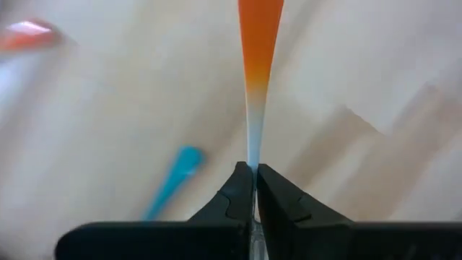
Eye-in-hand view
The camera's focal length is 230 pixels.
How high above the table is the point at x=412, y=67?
Its height is 0.000 meters.

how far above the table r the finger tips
The tips are 0.077 meters up.

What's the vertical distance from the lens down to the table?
The camera is at 0.184 meters.

